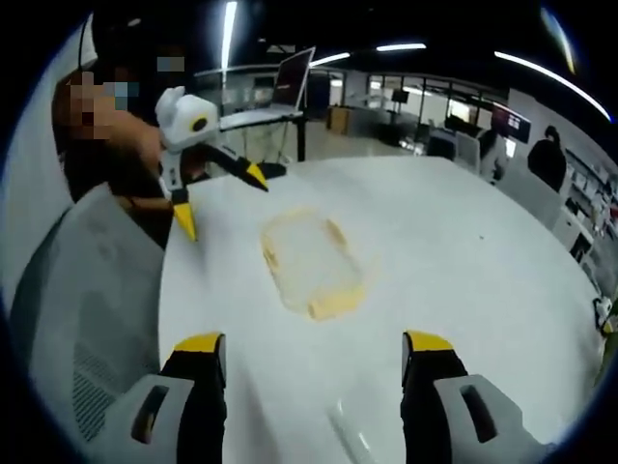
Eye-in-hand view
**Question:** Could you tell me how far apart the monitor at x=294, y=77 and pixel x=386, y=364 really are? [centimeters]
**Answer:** around 78.6 cm

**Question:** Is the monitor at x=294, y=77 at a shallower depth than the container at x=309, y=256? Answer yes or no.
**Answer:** no

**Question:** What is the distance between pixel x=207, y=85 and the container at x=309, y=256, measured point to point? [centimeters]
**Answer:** around 589.6 cm

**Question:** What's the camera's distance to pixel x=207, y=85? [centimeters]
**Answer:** around 368.8 cm

